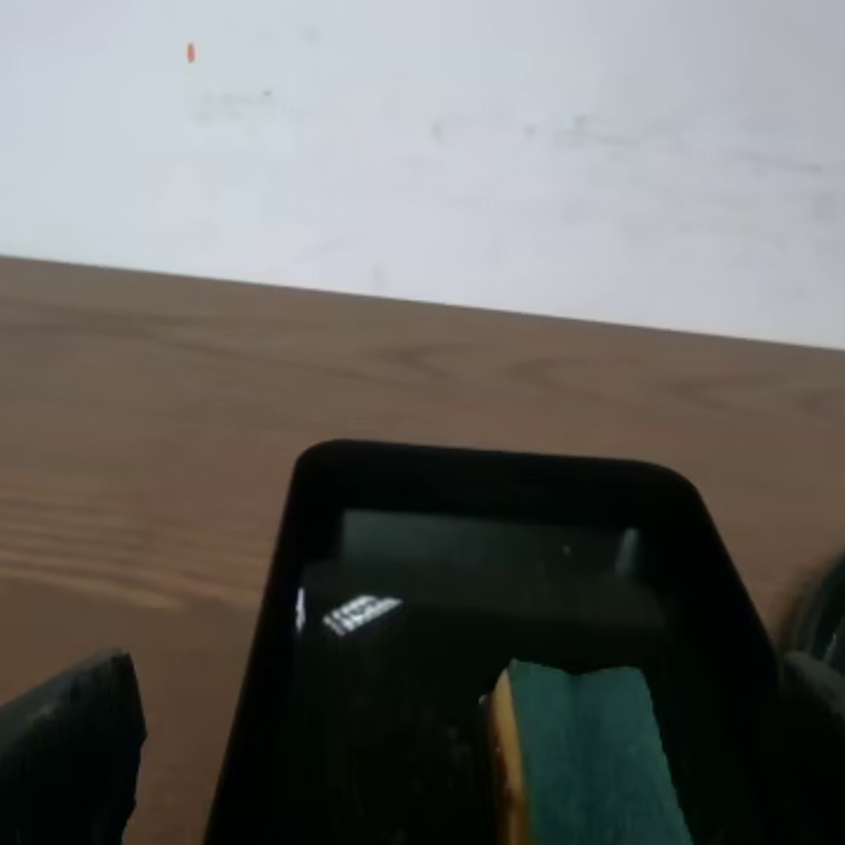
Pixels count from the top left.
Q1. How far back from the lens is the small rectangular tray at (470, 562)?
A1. 356 mm

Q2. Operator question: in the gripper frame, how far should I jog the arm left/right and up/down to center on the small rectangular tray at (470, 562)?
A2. right: 9 mm, then down: 142 mm

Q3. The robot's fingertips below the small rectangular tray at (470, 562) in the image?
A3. yes

